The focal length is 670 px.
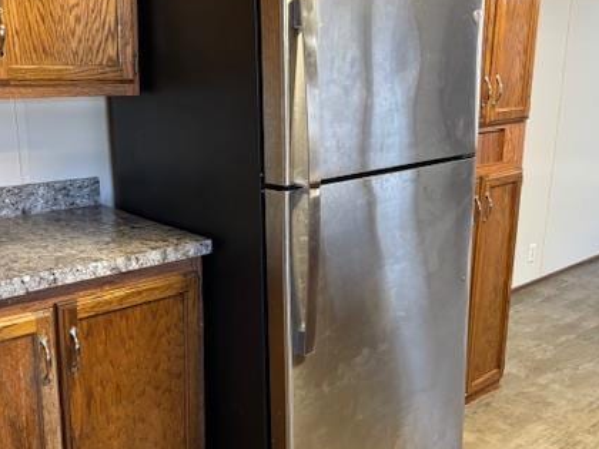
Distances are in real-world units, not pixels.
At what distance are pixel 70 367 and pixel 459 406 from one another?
4.27 feet

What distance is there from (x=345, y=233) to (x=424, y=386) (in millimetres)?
659

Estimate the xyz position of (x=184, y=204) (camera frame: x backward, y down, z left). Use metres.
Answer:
(-1.83, -0.05, 0.32)

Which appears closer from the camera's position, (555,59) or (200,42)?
(200,42)

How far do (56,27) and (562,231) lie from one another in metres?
3.58

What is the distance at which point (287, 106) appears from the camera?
4.95 feet

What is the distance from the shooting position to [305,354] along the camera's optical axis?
1661 mm

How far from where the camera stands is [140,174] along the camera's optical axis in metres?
1.99

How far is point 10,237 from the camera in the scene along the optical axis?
5.75 feet

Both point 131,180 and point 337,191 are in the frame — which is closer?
point 337,191

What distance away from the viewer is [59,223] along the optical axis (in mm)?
1911

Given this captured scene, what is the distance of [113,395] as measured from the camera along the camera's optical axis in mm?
1650

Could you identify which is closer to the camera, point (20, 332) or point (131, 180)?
point (20, 332)

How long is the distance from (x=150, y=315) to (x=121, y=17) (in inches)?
31.5

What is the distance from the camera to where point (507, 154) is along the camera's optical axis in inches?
101

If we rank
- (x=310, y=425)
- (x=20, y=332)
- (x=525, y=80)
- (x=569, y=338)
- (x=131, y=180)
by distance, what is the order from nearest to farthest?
(x=20, y=332) → (x=310, y=425) → (x=131, y=180) → (x=525, y=80) → (x=569, y=338)

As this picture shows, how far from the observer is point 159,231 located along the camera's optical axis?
5.98 ft

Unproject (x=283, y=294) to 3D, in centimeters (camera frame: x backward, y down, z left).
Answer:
(-162, 17, 4)

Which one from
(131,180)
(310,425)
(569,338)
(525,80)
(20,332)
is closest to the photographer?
(20,332)

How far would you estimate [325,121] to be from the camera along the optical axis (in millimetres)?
1585

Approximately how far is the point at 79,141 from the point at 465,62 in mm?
1199

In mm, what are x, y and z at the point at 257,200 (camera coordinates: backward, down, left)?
(-1609, -58, 102)

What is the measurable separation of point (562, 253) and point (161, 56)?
3.39 meters
